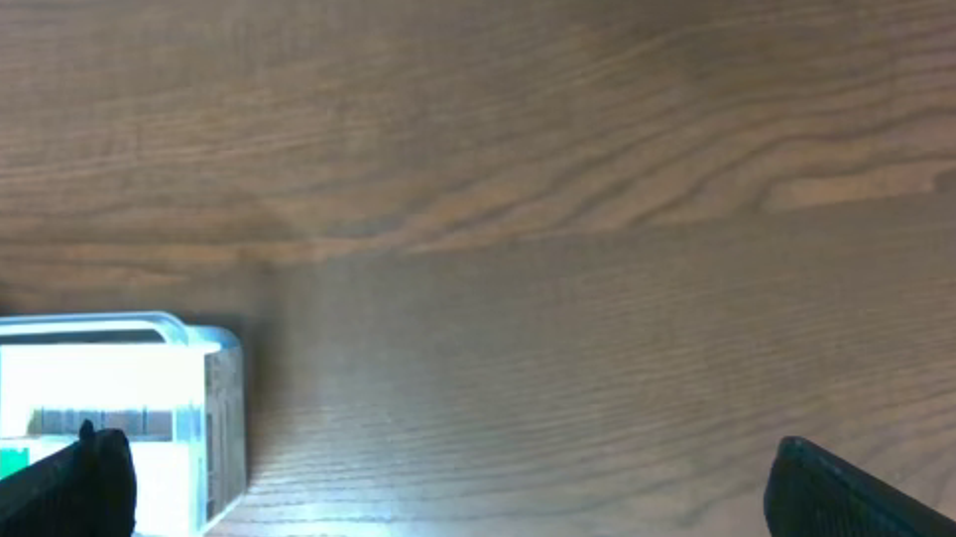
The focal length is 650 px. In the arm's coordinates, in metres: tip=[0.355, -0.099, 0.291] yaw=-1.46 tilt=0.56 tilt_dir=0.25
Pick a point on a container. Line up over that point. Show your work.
Container: at (169, 385)
Spot straight below the gripper: (494, 371)
Error right in the picture ≈ -0.189 m
Error up in the picture ≈ -0.009 m
Picture right, in the arm's axes = (cos(yaw), sin(yaw)) = (cos(-1.46), sin(-1.46)) = (0.111, -0.994)
Picture up, in the arm's axes = (-sin(yaw), cos(yaw)) = (0.994, 0.111)
Move = error right * picture right + error up * picture up = -0.189 * (0.111, -0.994) + (-0.009) * (0.994, 0.111) = (-0.030, 0.187) m
Goal = tip + move = (0.355, -0.099) + (-0.030, 0.187) = (0.325, 0.088) m
Distance to move = sqrt((-0.030)^2 + 0.187^2) = 0.189 m
Already lined up (within 0.02 m)? 0.189 >= 0.02, so no
